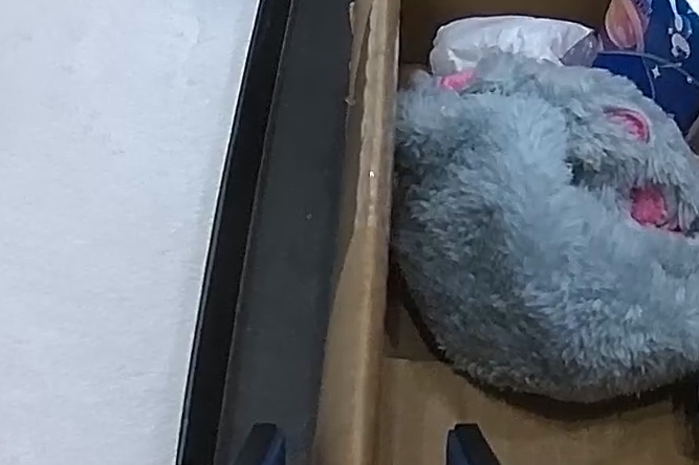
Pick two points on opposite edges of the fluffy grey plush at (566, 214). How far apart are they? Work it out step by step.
Physical span ≈ 8.3 cm
Endpoints: (560, 400), (572, 67)
Span in pixels = sqrt((572 - 560)^2 + (400 - 67)^2) = 333 px
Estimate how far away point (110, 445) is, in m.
0.214
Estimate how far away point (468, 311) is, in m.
0.191
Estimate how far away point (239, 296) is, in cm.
23.4
